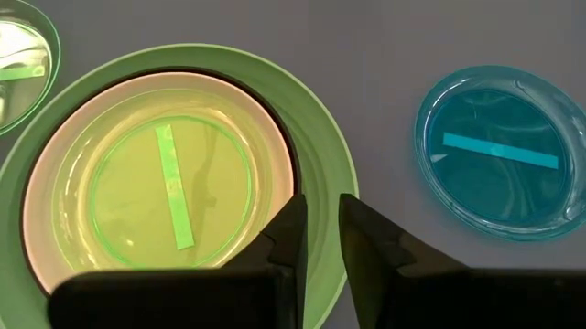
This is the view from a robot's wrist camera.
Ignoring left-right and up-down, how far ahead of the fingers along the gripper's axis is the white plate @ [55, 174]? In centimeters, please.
10.9 centimeters

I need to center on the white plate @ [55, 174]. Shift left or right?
Left

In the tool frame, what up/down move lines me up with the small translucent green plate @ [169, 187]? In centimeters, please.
Down: 4.6 centimeters

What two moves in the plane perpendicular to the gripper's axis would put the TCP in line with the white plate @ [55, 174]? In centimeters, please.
Left: 19.3 centimeters and down: 3.0 centimeters

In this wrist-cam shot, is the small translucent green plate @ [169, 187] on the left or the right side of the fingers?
Left

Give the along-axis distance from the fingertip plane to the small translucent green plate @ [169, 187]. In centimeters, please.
12.0 centimeters

